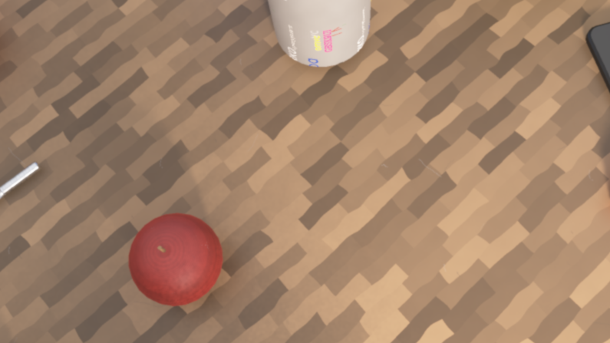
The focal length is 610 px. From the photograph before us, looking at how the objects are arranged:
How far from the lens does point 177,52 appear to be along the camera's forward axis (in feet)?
1.75

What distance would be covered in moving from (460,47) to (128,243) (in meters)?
0.31

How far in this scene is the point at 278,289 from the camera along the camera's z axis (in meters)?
0.46

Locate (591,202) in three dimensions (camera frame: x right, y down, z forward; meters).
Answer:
(0.218, 0.024, 0.464)

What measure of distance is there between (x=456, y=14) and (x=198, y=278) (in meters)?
0.31

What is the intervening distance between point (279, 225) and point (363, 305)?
88 millimetres

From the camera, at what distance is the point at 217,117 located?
510 mm

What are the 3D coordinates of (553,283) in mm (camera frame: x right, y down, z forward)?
(182, 82, 447)

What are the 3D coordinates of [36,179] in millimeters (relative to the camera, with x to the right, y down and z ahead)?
(-219, 7, 505)

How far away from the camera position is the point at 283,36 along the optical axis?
49.0 cm

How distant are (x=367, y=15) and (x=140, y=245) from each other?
24.7 cm

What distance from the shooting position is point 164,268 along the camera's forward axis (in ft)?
1.35

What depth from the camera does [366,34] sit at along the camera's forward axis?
19.99 inches

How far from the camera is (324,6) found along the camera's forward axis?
429 millimetres

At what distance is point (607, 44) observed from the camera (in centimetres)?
49.6

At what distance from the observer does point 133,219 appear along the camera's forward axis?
0.49 metres
